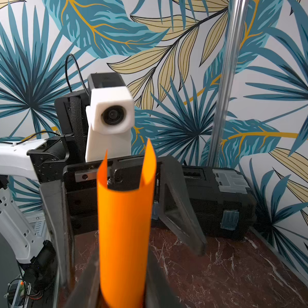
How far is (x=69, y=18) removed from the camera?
19.21 inches

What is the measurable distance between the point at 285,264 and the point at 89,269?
0.791 metres

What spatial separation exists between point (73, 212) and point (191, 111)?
70.7 centimetres

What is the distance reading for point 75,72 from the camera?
557 millimetres

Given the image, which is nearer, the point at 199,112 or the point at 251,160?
the point at 251,160

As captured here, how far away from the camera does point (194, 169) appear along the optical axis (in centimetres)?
75.4

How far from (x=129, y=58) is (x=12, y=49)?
15.08 inches

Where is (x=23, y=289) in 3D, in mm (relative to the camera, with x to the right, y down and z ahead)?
(-398, 390, 466)

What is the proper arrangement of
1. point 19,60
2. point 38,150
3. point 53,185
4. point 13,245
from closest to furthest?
point 53,185 → point 38,150 → point 13,245 → point 19,60

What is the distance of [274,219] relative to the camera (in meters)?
0.700

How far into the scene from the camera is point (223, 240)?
0.699m

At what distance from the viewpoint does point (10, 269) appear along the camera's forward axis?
511 mm

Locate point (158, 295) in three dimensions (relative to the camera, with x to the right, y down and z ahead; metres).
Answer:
(0.001, 0.047, 0.063)

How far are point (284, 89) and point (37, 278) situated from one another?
2.849 feet

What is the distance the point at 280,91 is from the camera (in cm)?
61.4

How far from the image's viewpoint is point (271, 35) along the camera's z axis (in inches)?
23.97

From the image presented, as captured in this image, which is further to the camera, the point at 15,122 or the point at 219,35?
the point at 219,35
